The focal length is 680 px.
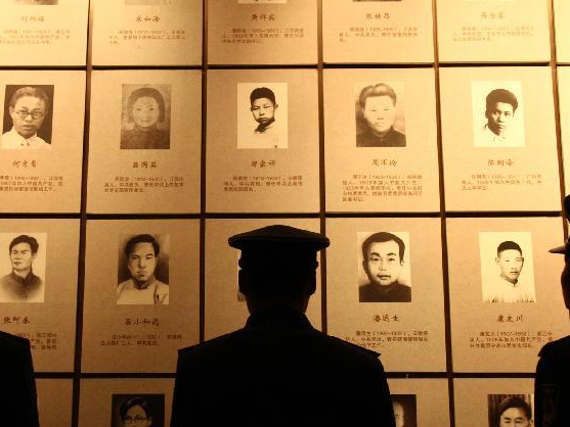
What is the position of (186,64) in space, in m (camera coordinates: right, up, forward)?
(-0.46, 0.70, 3.23)

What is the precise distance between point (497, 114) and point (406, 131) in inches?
16.9

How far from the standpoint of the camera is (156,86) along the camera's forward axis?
3201 millimetres

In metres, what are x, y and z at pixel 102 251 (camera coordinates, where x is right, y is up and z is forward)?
(-0.82, -0.17, 3.05)

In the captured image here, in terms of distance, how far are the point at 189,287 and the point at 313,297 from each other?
55 centimetres

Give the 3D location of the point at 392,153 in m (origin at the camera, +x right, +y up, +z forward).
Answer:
(0.50, 0.28, 3.18)

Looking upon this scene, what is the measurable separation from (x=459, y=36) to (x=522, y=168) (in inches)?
27.3

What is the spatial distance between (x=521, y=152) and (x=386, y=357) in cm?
114

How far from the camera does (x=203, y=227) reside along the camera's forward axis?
3.08 metres

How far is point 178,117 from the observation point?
3179 mm

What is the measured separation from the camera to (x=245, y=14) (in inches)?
129

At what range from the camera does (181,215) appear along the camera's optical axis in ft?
10.1

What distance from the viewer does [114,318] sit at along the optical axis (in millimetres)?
2990

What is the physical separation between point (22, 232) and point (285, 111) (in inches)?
52.1

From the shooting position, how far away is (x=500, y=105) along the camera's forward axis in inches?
127

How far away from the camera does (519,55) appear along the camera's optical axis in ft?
10.8

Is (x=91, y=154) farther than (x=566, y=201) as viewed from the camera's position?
Yes

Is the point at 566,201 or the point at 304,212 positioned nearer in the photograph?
the point at 566,201

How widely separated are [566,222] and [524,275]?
312 mm

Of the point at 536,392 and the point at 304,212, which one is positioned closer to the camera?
the point at 536,392

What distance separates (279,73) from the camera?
324 cm
